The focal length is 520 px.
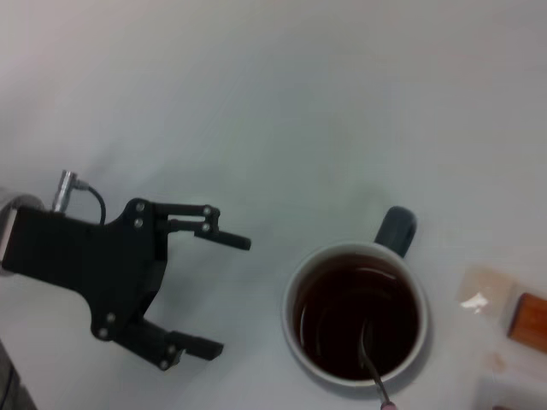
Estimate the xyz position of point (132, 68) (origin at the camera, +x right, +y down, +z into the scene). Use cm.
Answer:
(-13.6, -12.8, 48.5)

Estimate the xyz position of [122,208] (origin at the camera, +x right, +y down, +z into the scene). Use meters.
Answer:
(-0.131, 0.002, 0.433)

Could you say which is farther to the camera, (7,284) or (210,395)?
(7,284)

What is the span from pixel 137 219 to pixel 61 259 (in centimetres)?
5.2

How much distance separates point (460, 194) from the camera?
1.256ft

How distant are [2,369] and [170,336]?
7.53 inches

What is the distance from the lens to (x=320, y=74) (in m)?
0.444

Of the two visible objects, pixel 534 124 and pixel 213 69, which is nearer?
pixel 534 124

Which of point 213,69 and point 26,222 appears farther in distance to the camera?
point 213,69

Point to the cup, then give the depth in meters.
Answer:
(355, 317), 0.360 meters

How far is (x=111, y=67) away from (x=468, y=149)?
328mm

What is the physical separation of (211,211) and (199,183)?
0.433ft

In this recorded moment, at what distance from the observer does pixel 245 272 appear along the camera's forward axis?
0.392m

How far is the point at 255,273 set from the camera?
390mm

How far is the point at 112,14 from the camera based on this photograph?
1.690ft

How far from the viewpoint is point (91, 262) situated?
0.304m

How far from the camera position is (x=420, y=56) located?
432 millimetres

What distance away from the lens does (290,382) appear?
358 mm
